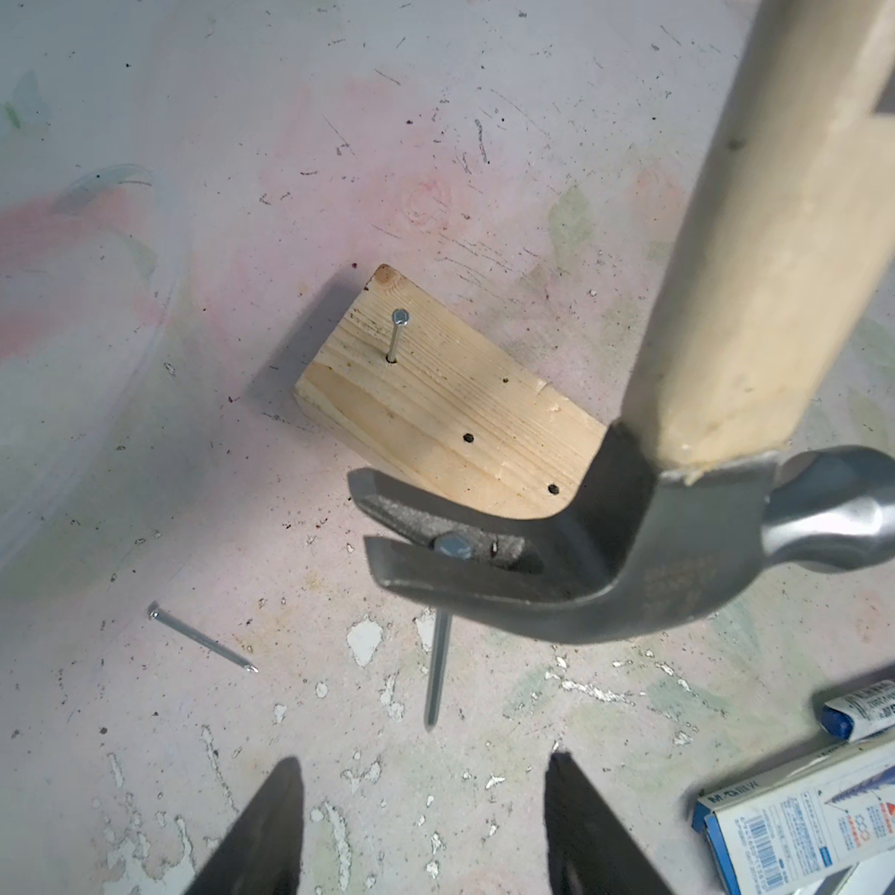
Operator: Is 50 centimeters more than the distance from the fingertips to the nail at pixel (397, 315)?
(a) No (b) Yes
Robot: (b) Yes
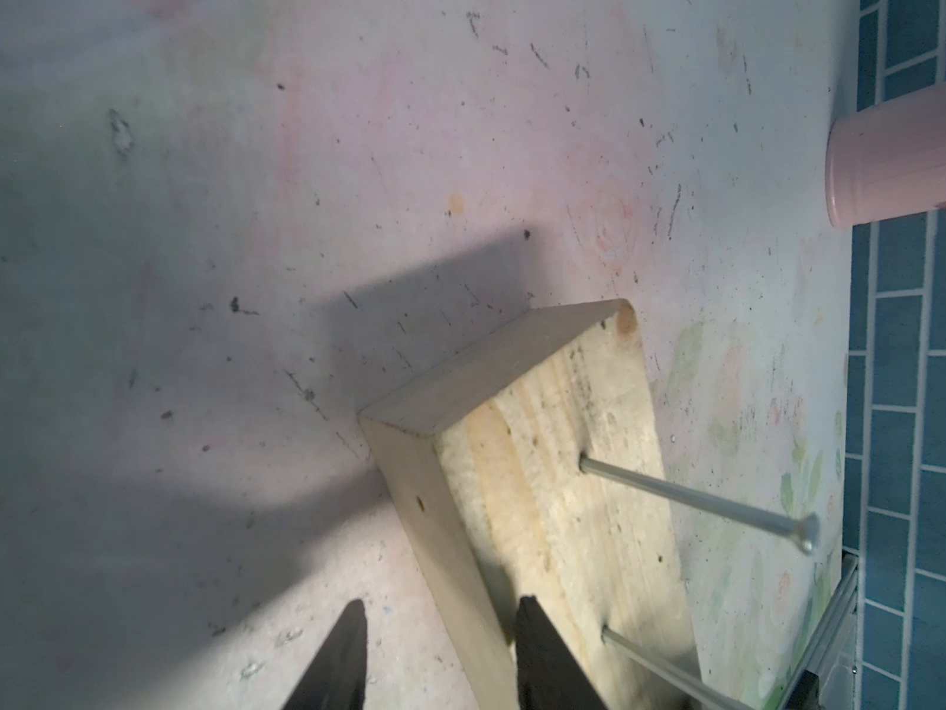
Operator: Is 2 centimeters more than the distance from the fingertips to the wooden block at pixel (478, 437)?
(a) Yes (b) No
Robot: (b) No
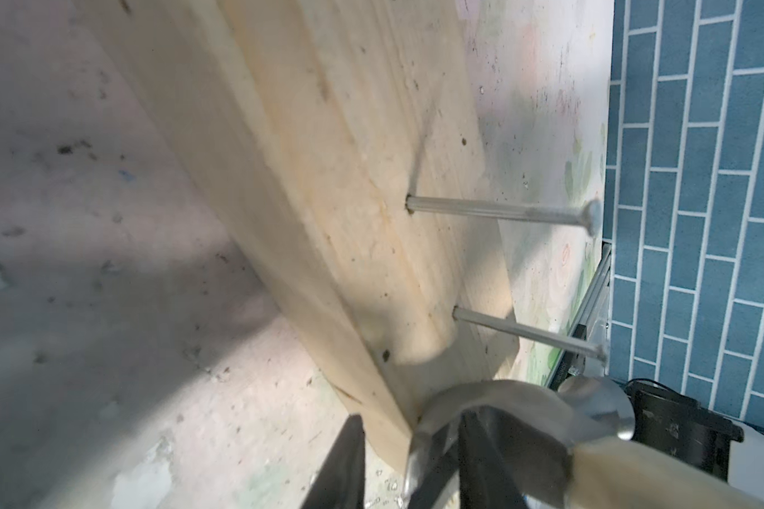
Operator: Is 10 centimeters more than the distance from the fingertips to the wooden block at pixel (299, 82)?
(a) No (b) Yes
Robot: (b) Yes
